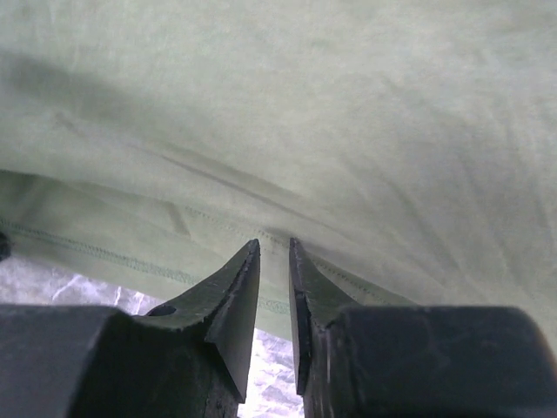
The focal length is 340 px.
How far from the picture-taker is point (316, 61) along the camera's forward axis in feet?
0.487

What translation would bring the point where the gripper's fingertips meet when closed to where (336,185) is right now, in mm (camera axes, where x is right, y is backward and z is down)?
(29, -13, -29)

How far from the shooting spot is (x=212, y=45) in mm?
151

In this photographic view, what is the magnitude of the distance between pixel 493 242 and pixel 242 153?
0.125 m

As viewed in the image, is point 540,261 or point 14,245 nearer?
point 540,261

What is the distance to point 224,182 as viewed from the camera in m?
0.169

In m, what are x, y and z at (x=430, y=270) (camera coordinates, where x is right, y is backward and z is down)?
(0.071, -0.166, 0.031)

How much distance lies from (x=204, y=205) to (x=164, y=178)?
0.95 inches

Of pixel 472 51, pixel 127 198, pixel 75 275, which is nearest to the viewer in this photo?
pixel 472 51

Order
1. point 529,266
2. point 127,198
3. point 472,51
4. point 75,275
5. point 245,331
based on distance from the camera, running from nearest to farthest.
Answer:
point 245,331
point 472,51
point 529,266
point 127,198
point 75,275

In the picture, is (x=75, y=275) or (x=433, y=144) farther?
(x=75, y=275)

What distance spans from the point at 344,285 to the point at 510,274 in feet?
0.257

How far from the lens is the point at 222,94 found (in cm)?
15.7

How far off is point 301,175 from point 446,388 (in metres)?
0.138

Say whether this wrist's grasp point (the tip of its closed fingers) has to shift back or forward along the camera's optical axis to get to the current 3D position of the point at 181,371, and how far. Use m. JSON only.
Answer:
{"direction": "back", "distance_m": 0.097}

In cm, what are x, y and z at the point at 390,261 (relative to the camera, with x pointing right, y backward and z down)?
(5.2, -16.8, 2.7)

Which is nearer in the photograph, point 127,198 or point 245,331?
point 245,331

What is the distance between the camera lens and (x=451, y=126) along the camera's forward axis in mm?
147

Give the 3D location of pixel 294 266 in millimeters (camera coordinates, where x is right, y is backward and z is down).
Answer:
(3, -116, 20)

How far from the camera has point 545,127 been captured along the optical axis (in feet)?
0.462

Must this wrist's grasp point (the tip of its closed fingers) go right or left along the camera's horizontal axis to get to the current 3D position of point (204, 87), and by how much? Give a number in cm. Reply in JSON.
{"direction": "left", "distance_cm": 3.2}

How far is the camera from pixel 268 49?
0.492ft

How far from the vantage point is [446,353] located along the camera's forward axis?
3.1 centimetres

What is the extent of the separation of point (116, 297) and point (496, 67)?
0.745 feet

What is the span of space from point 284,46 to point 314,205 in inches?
2.88

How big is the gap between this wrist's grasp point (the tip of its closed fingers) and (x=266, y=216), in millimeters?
27

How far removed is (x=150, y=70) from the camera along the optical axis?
15.9 cm
